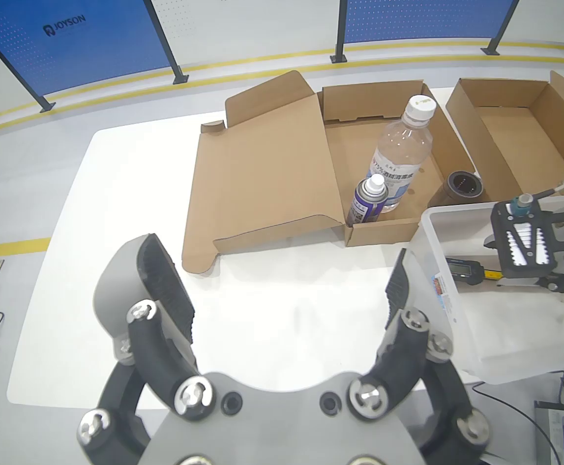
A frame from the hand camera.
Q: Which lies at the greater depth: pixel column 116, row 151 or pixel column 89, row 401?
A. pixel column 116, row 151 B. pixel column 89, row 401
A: A
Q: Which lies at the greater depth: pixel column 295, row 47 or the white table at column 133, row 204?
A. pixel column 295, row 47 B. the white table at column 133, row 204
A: A
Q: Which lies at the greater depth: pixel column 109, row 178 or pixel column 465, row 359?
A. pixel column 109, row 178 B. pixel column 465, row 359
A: A
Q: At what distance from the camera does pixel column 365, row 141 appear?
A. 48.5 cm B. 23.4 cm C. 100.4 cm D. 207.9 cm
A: A
